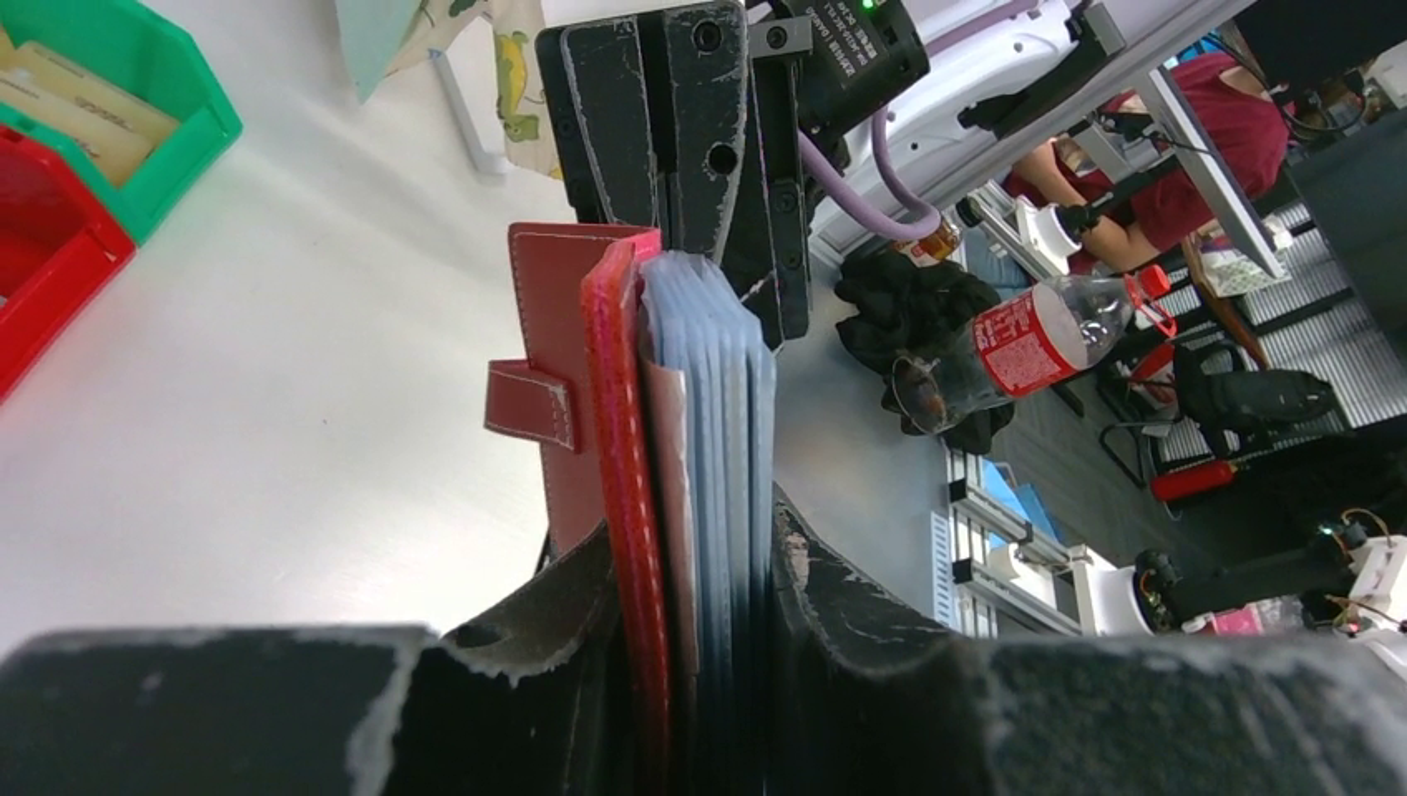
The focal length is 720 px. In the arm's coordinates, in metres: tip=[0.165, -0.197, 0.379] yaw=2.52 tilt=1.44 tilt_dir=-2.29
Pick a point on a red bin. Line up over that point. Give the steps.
Red bin: at (65, 247)
Spot straight below the gripper: (317, 698)
Error right in the picture ≈ -0.184 m
Error up in the picture ≈ 0.204 m
Picture right, in the arm's axes = (cos(yaw), sin(yaw)) = (cos(2.52), sin(2.52)) = (-0.813, 0.582)
Picture up, in the arm's axes = (-sin(yaw), cos(yaw)) = (-0.582, -0.813)
Move = error right * picture right + error up * picture up = -0.184 * (-0.813, 0.582) + 0.204 * (-0.582, -0.813) = (0.031, -0.273) m
Goal = tip + move = (0.165, -0.197) + (0.031, -0.273) = (0.196, -0.470) m
Distance to move = sqrt(0.031^2 + (-0.273)^2) = 0.275 m
Lined up to begin with (within 0.02 m)? 0.275 >= 0.02, so no
